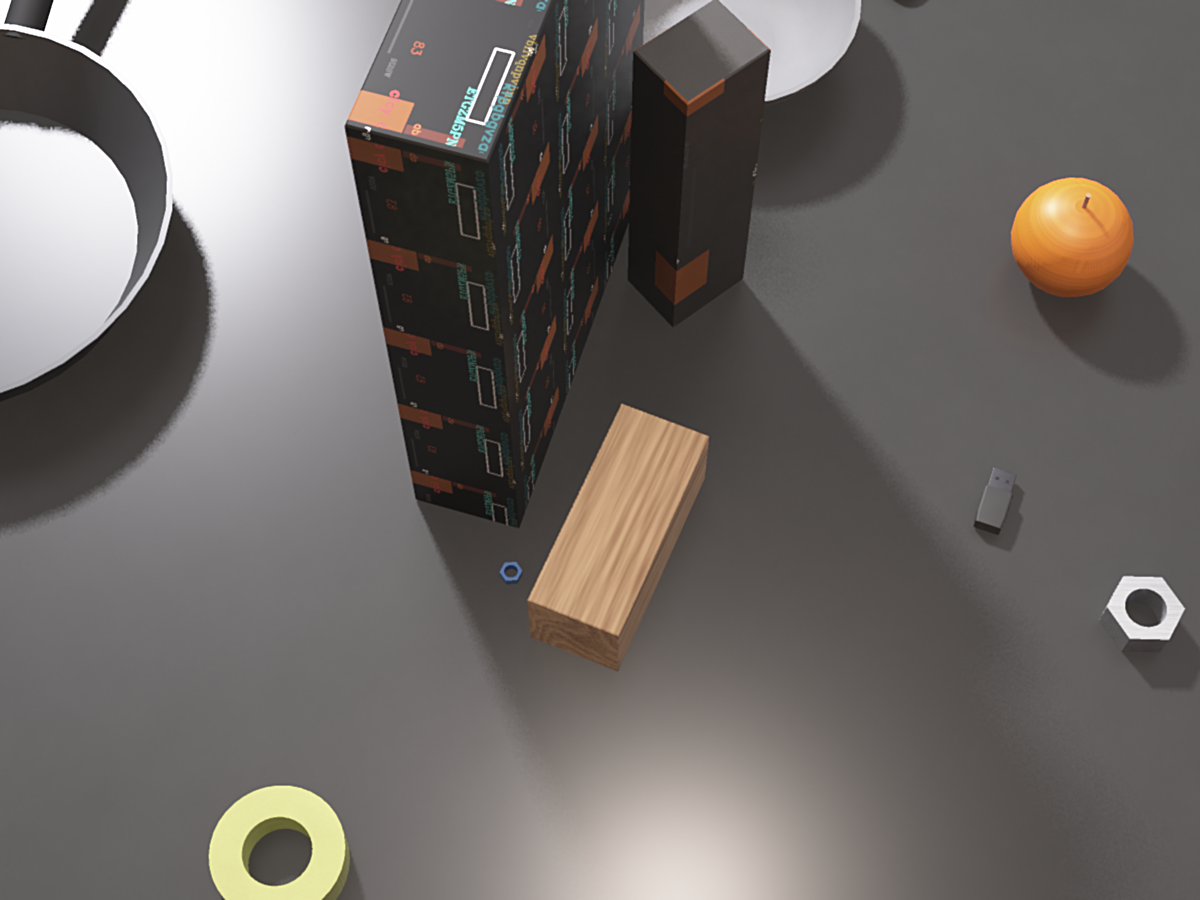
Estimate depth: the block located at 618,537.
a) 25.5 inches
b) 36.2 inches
b) 36.2 inches
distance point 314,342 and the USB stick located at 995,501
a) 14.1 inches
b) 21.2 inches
a) 14.1 inches
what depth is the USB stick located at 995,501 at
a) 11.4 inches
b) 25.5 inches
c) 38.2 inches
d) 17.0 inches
c) 38.2 inches
